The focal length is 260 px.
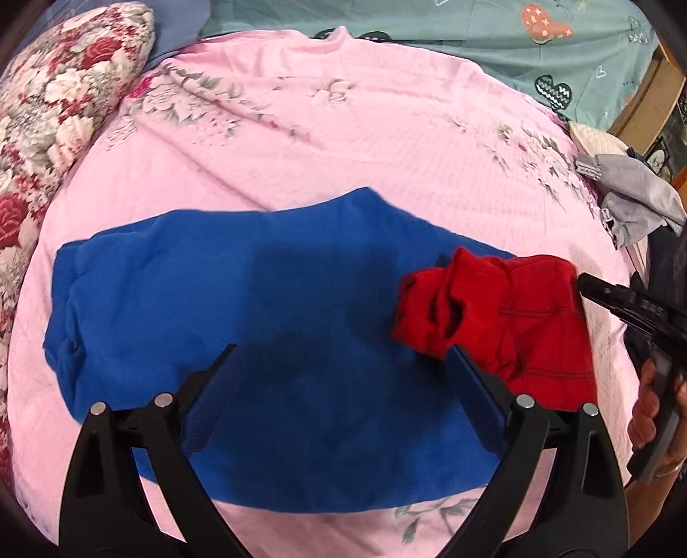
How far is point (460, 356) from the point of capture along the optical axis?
3.90 inches

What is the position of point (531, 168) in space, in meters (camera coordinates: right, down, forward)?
(0.287, -0.160, 0.305)

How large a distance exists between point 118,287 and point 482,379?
19.1 cm

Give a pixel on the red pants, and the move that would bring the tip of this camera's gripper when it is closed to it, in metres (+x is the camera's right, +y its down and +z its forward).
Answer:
[515, 317], offset (0.111, -0.006, 0.011)

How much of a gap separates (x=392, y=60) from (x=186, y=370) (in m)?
0.499

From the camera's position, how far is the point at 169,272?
0.135 metres

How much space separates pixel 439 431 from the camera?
0.428 feet

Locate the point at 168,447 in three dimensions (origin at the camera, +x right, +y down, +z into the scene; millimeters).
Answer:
(-46, 46, 46)

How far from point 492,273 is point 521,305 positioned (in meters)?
0.031

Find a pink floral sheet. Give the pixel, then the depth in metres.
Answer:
[343, 142], 0.242 metres

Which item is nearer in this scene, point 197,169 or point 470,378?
point 470,378

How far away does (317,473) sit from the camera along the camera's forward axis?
0.111 metres

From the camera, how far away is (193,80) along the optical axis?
247 mm

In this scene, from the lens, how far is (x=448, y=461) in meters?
0.120

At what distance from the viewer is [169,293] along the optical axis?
0.131m

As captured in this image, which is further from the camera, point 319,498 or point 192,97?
point 192,97

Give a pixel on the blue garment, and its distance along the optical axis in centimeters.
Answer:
[257, 309], 14.5 centimeters

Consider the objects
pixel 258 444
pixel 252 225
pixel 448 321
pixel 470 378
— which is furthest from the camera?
pixel 252 225

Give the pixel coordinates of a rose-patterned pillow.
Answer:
(56, 99)

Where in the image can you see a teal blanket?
(429, 21)

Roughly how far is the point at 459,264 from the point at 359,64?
1.183 ft

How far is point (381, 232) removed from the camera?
0.183 m
